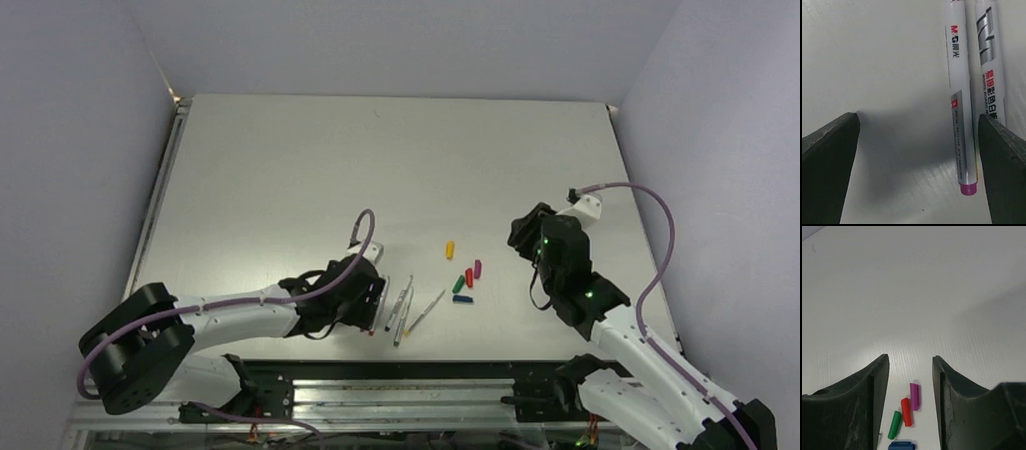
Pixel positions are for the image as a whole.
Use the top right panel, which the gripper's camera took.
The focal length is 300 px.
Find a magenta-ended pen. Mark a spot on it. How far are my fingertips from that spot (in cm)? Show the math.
Where the fingertips would meet: at (931, 122), depth ≈ 14.9 cm
Magenta-ended pen: at (958, 82), depth ≈ 14.8 cm
Forward = object depth - fingertip depth = 14.8 - 14.9 = -0.1 cm
Right of the fingertips ≈ 1.3 cm
Down from the fingertips ≈ -2.0 cm
Straight-line distance = sqrt(forward^2 + right^2 + down^2) = sqrt((-0.1)^2 + 1.3^2 + (-2.0)^2) = 2.4 cm
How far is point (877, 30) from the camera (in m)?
0.142
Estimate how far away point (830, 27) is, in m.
0.140
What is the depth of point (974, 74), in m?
0.150
